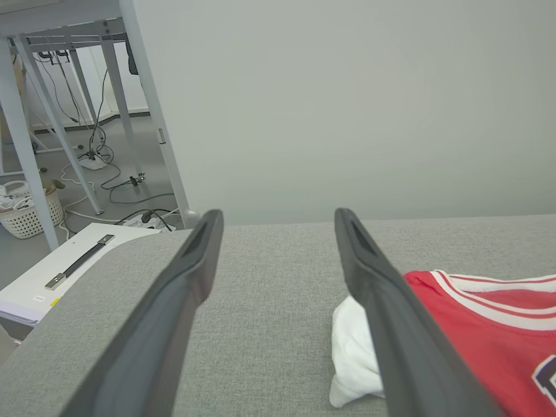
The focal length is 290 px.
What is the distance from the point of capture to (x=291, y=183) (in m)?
0.630

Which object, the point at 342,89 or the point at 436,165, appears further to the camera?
the point at 436,165

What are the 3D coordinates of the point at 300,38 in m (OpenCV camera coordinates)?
(0.038, -0.291, 0.472)

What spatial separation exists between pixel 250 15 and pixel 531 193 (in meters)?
0.646

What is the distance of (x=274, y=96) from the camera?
0.529 m

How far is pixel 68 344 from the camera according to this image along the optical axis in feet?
0.908

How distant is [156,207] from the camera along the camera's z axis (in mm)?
1241

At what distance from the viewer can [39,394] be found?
23.5cm

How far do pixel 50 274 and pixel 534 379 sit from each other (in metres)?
0.839

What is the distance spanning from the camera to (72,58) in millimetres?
1917

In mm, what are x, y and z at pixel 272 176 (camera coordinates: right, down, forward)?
(-12, -71, 625)

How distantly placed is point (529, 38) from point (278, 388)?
0.613 metres

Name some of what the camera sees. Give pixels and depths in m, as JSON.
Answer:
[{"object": "white basket", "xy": [27, 215], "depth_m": 1.051}, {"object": "grey table leg", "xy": [13, 116], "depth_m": 0.737}]

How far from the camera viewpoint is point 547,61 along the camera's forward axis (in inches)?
17.70

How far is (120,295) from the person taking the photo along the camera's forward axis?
1.076ft

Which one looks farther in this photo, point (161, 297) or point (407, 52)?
point (407, 52)

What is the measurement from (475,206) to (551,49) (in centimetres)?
30.3

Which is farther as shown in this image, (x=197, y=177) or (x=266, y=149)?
(x=197, y=177)
